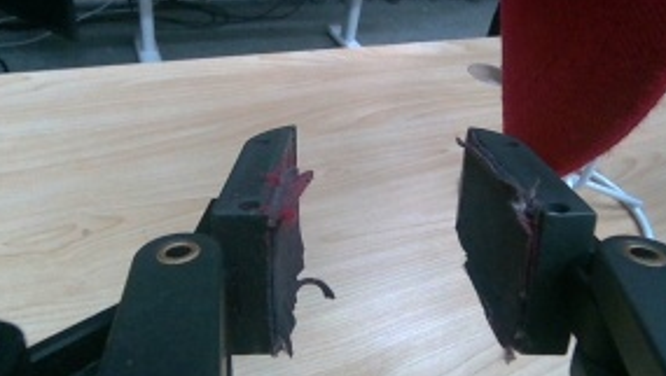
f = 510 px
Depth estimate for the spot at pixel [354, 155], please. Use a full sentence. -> Seen from the camera, the spot at pixel [354, 155] lies at a depth of 38.9 cm.
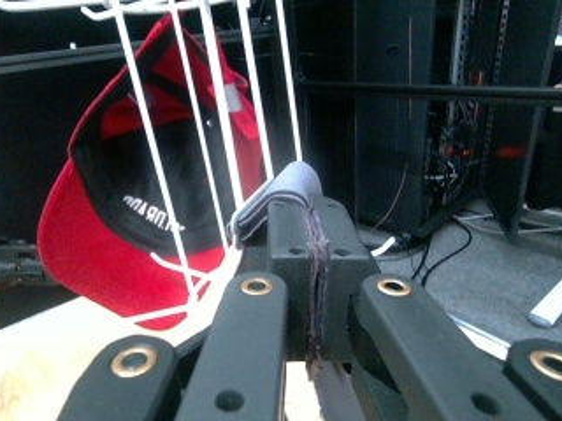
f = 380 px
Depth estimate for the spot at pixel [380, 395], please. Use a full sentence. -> Seen from the camera, the spot at pixel [380, 395] lies at a depth of 7.0 cm.
